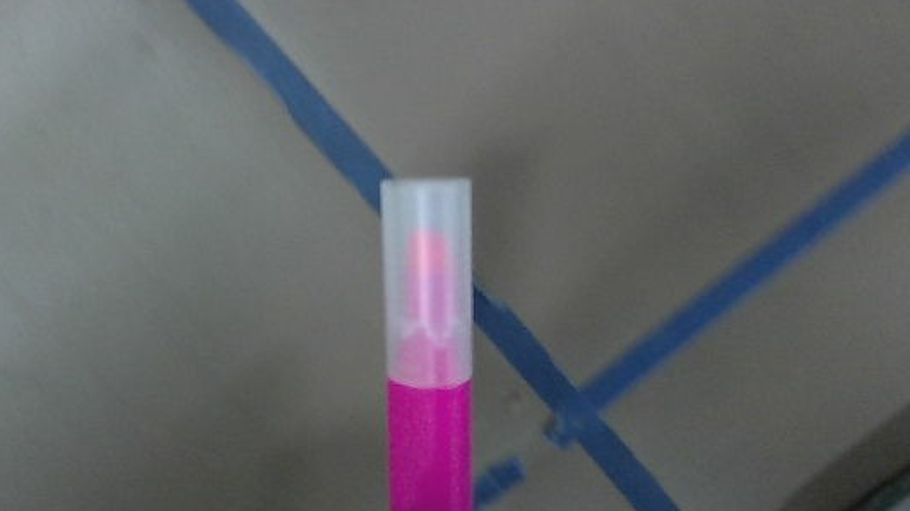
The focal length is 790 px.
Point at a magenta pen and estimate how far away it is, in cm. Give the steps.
Pixel: (425, 212)
Opposite edges: (391, 436), (470, 435)
Size in pixels = sqrt((470 - 391)**2 + (436 - 435)**2) = 79 px
Real size ~ 1.4 cm
Depth = focal length * real size / size in pixels = 790 * 1.4 / 79 = 14.0 cm
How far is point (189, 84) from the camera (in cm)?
18.8
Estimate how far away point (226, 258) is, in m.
0.197
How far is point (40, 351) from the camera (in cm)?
19.9
